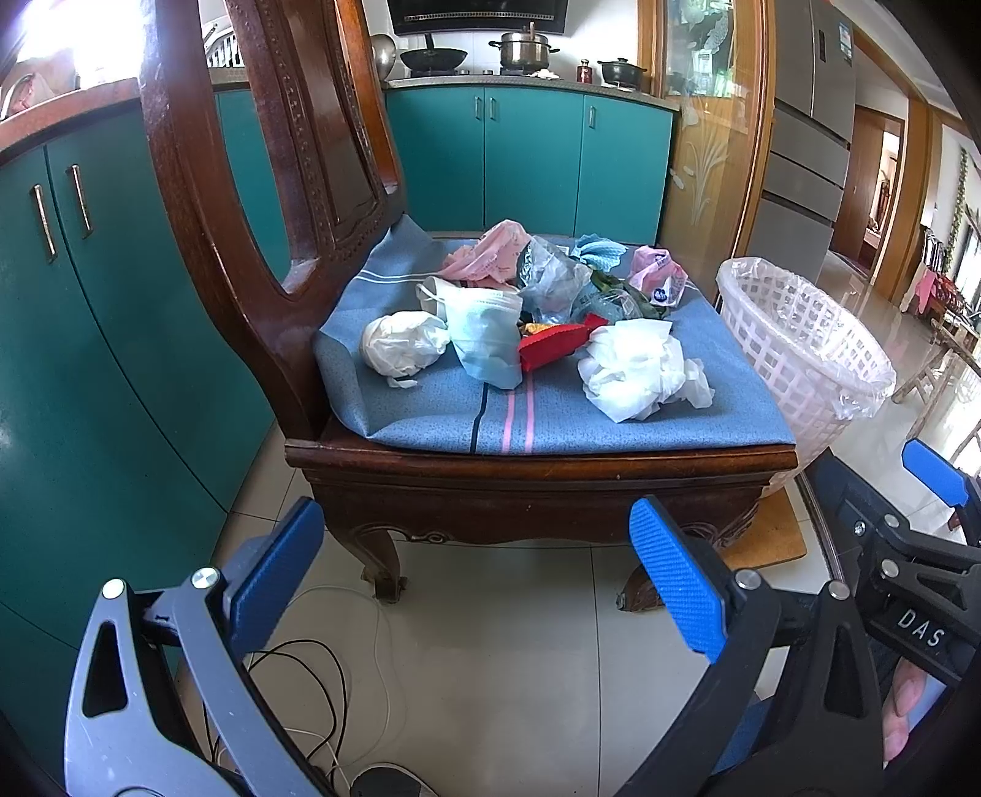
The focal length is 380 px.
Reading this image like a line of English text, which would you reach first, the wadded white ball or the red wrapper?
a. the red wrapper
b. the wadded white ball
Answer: b. the wadded white ball
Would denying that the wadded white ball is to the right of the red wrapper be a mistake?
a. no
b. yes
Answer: a. no
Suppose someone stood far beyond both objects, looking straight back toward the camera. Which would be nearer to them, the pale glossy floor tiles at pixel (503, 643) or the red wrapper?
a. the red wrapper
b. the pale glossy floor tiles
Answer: b. the pale glossy floor tiles
